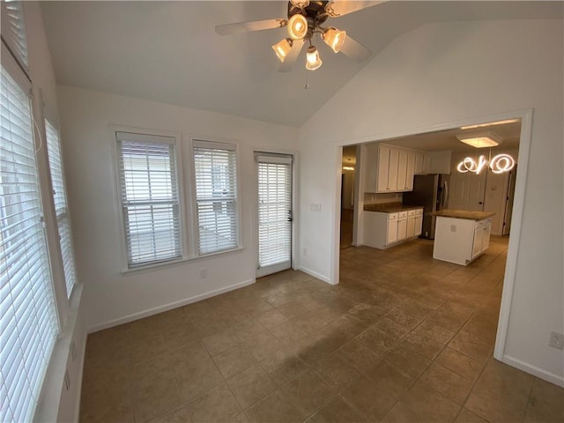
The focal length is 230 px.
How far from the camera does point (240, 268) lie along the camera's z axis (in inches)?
138

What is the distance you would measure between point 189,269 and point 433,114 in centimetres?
332

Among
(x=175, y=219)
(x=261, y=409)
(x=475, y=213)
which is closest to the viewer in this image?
(x=261, y=409)

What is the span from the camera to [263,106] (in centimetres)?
315

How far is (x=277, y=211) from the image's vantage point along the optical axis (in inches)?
153

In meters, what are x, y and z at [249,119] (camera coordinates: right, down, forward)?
(-0.46, -1.31, 3.33)

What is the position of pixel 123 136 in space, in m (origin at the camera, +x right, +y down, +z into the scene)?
(-1.66, -0.79, 2.45)

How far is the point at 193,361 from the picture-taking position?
6.94ft

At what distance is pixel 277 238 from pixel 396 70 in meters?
2.79

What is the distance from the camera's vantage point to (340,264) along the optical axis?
180 inches

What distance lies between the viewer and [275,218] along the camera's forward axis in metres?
3.89

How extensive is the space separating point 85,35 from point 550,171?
3719 mm

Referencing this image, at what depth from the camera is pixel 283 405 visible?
1698mm

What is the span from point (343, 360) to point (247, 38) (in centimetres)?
309

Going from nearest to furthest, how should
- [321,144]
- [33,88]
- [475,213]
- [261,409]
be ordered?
[33,88] → [261,409] → [321,144] → [475,213]

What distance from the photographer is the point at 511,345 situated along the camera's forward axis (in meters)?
2.05

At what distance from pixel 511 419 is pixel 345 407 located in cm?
112

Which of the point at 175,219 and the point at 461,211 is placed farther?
the point at 461,211

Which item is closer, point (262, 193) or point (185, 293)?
point (185, 293)

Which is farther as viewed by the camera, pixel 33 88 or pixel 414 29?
pixel 414 29

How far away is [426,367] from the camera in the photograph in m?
2.03

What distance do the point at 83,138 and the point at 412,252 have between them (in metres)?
5.93

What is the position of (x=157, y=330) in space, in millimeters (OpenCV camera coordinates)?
(-1354, 1296, 2543)
